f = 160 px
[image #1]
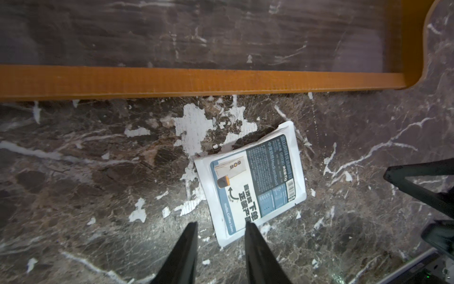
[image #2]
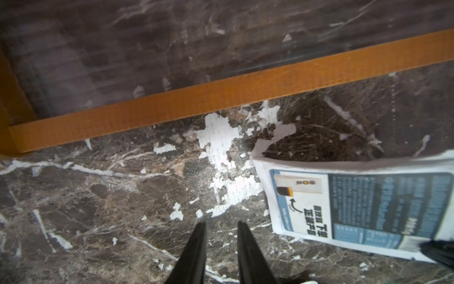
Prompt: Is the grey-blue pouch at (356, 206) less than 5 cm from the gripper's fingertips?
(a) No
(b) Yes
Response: a

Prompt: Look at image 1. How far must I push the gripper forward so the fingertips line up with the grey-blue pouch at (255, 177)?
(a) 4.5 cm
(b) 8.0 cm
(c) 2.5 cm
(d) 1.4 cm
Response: b

